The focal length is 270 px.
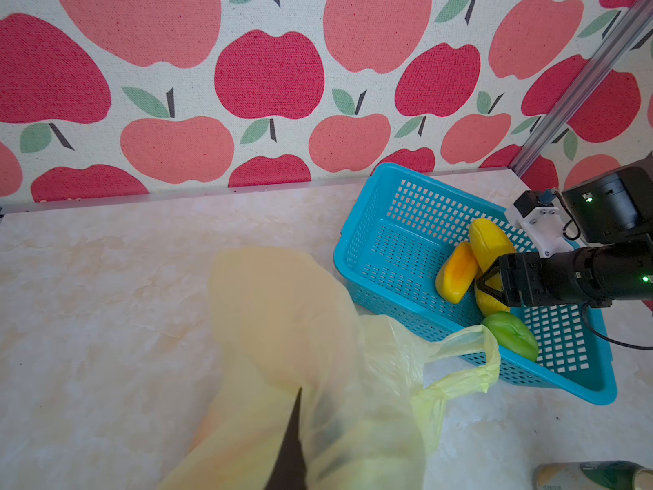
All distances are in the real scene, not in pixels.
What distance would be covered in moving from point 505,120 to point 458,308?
48.8cm

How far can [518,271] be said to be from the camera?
37.5 centimetres

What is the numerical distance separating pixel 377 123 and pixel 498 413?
0.51 meters

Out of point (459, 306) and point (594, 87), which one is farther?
point (594, 87)

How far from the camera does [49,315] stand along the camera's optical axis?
0.36m

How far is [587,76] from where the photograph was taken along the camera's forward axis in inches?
24.82

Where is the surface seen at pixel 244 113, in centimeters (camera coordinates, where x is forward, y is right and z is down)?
(47.9, -14.7, -22.0)

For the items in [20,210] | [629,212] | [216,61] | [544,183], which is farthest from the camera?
[544,183]

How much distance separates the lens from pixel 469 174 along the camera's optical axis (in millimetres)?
721

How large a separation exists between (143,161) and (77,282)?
0.22m

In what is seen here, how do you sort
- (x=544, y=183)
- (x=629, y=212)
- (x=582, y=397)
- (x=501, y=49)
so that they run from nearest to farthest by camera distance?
(x=629, y=212)
(x=582, y=397)
(x=501, y=49)
(x=544, y=183)

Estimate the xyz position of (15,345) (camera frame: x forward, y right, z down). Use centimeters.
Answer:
(33.0, -39.4, 11.9)

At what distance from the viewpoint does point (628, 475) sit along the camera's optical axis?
0.27 meters

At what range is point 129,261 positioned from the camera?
42.2 cm

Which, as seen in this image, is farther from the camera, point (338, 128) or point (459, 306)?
point (338, 128)

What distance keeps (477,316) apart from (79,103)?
0.70m

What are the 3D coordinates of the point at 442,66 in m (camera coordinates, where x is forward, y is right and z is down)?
(0.536, 0.224, -0.323)

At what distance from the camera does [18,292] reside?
366mm

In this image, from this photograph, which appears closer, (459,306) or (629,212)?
(629,212)

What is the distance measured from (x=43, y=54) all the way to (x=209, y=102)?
0.680 ft

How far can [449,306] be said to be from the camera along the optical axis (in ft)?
1.56

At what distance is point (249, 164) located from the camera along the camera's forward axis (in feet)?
1.83

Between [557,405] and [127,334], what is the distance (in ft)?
2.01
